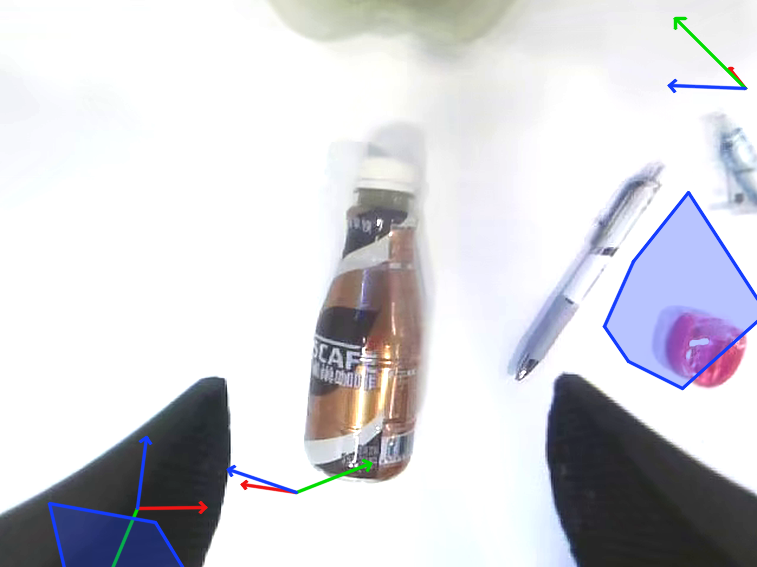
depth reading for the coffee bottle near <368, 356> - 0.282 m
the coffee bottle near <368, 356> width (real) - 0.055 m
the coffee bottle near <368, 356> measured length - 0.162 m
